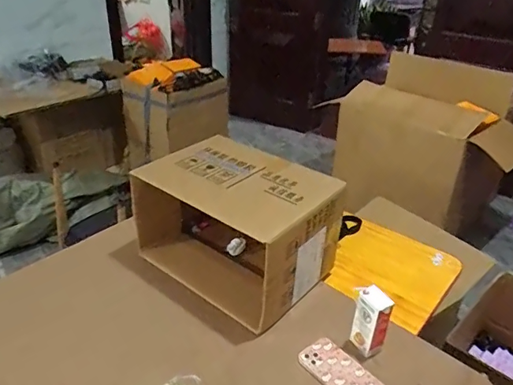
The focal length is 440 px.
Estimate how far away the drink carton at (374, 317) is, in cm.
84.6
